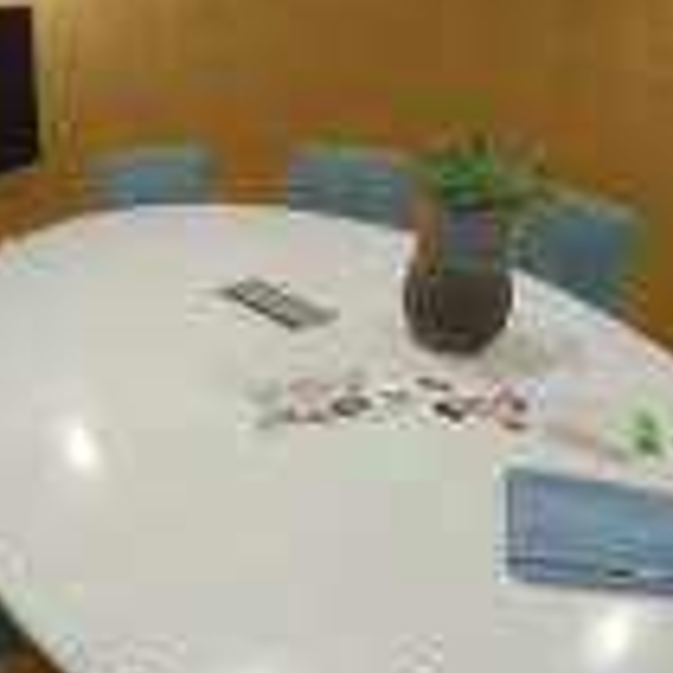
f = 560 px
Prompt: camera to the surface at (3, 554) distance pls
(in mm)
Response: 534 mm.

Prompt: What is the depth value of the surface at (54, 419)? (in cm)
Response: 79.3 cm.

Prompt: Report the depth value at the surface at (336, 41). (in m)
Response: 3.191 m.

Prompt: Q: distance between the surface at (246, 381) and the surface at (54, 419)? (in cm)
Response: 31.8 cm.

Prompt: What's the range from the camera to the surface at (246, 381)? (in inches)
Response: 35.9 in.

